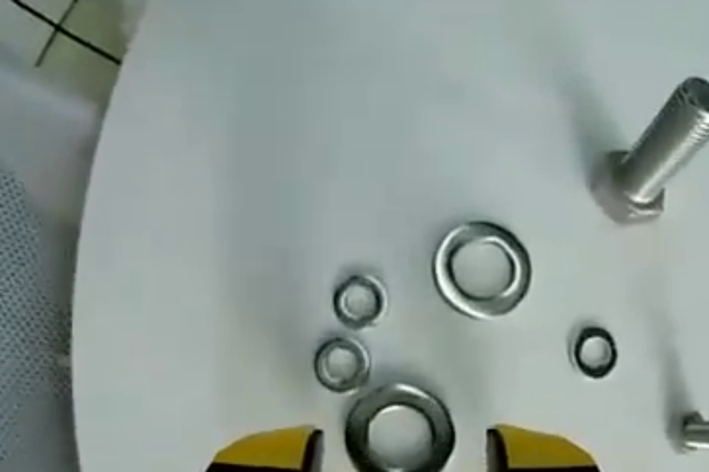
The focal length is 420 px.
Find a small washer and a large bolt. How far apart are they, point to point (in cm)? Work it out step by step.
Small washer: at (333, 377), depth: about 13.9 cm
Large bolt: at (631, 182), depth: about 13.5 cm
Gap across the image: about 13.1 cm
Depth gap = 13.9 - 13.5 = 0.4 cm
Total distance = sqrt(gap across the image^2 + depth gap^2) = sqrt(13.1^2 + 0.4^2) = 13.1 cm
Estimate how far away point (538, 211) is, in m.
0.16
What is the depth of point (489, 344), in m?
0.14
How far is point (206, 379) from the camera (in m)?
0.14
